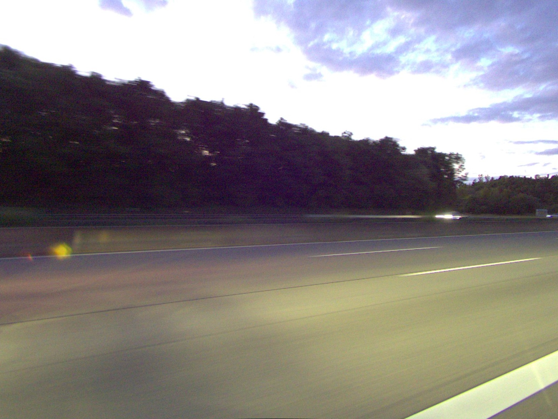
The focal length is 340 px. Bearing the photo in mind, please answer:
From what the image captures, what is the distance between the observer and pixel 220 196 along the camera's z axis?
4062 centimetres

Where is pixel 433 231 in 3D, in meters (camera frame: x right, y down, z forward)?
(9.46, 1.31, 21.08)

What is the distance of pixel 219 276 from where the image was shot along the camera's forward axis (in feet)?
25.1

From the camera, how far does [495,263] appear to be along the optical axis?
33.1ft

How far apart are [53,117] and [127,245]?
25455 millimetres

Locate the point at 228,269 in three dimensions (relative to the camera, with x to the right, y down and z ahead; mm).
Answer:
(-1230, 1408, 8369)

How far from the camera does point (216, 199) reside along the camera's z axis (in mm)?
40760

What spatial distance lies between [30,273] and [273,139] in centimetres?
3583

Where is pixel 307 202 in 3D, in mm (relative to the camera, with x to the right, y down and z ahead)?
(3932, -911, 48095)

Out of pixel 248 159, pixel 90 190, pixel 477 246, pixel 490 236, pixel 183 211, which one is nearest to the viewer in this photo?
pixel 477 246

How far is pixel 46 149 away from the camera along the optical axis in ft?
102

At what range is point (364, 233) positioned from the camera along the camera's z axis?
18.1 meters

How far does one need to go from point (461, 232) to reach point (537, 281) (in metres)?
16.2

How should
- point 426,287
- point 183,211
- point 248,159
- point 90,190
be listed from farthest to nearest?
point 248,159 → point 183,211 → point 90,190 → point 426,287

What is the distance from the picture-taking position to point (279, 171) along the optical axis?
44.5 metres

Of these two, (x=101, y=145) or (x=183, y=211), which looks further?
(x=183, y=211)

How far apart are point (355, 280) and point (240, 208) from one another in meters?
34.7

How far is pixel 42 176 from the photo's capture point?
34944 mm

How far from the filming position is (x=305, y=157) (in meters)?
45.4

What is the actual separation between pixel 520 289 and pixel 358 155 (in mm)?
48535

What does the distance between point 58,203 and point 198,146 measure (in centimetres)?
1624

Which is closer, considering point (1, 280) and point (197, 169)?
point (1, 280)

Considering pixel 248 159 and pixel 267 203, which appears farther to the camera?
pixel 267 203
